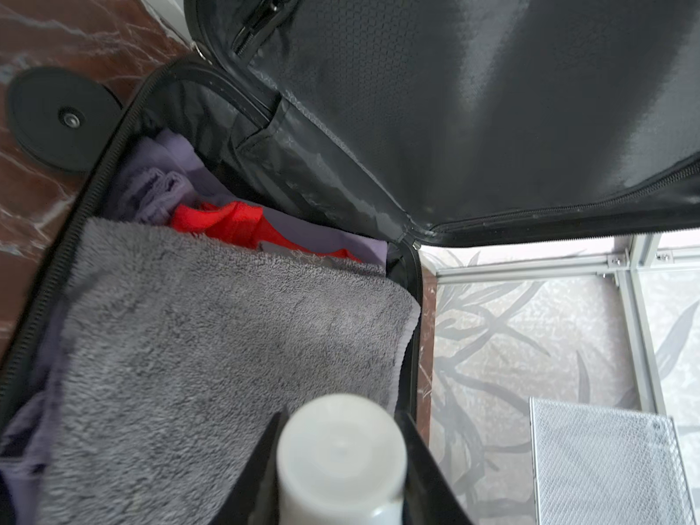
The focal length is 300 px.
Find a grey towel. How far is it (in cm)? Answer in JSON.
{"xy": [211, 332], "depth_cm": 18.4}
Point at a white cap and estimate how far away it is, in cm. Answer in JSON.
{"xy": [342, 445], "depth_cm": 7.4}
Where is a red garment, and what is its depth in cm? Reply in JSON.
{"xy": [235, 223], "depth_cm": 23.1}
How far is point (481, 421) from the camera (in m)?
0.657
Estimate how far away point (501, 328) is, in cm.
69.9
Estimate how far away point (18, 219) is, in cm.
19.4
